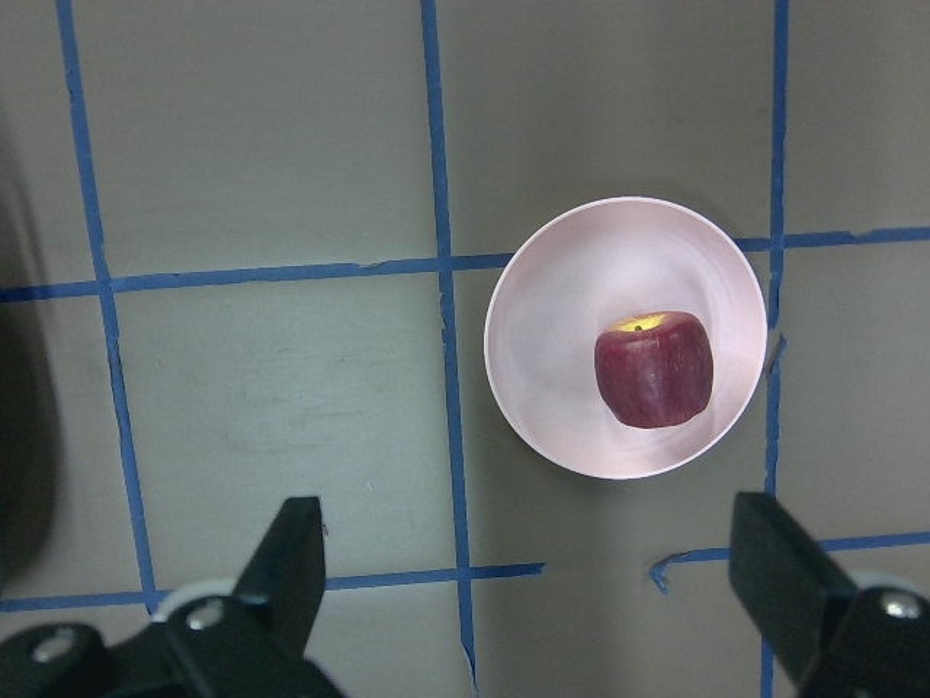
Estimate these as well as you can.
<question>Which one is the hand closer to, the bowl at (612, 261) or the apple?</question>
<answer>The apple.</answer>
